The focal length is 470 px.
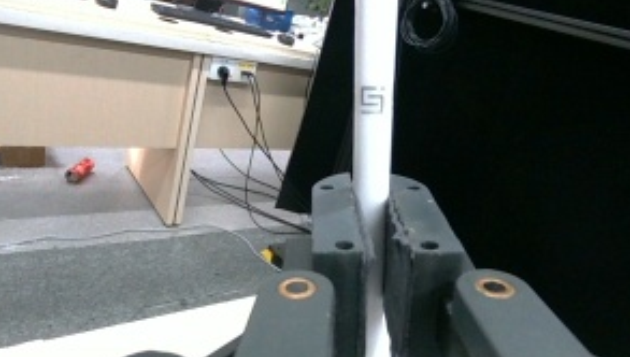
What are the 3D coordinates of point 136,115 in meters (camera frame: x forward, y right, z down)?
(1.562, -0.591, -0.210)

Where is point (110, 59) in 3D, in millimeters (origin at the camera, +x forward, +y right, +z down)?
(1420, -616, -360)

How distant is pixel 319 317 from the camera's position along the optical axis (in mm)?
65

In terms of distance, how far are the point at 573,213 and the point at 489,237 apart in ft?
0.811

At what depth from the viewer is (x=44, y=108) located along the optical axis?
1397 mm

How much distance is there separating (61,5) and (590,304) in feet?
5.335

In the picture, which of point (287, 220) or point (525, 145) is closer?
point (525, 145)

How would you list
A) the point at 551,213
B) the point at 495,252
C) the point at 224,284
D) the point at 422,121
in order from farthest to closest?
the point at 224,284 > the point at 422,121 > the point at 495,252 > the point at 551,213

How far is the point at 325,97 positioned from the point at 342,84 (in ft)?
0.232

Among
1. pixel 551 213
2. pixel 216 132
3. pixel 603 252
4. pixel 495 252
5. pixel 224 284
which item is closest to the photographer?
pixel 603 252

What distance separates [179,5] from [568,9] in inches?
54.96

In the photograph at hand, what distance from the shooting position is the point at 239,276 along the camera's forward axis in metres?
1.640

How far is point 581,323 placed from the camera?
1133 mm

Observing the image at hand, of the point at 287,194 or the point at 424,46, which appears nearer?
the point at 424,46

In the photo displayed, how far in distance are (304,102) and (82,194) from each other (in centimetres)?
95.6

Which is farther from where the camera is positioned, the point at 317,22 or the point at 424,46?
the point at 317,22

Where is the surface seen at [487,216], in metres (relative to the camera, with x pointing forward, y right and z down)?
(1.329, 0.496, 0.109)

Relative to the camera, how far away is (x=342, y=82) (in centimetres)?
153.3

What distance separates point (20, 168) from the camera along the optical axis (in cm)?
192.5

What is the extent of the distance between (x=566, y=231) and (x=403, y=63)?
70.8 cm

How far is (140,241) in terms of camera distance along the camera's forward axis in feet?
5.527

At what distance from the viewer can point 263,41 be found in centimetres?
173.5

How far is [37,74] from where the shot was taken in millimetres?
1336
